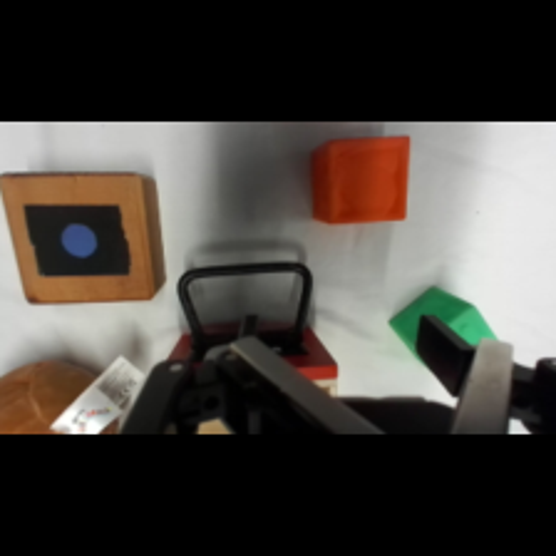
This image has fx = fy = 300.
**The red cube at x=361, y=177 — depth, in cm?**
I'd say 20.4 centimetres.

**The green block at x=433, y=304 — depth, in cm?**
I'd say 27.0 centimetres.

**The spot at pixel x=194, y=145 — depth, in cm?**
I'd say 23.6 centimetres.

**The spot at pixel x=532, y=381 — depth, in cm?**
I'd say 10.2 centimetres.

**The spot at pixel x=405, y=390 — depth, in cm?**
I'd say 31.3 centimetres.

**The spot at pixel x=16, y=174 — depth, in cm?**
I'd say 19.9 centimetres.

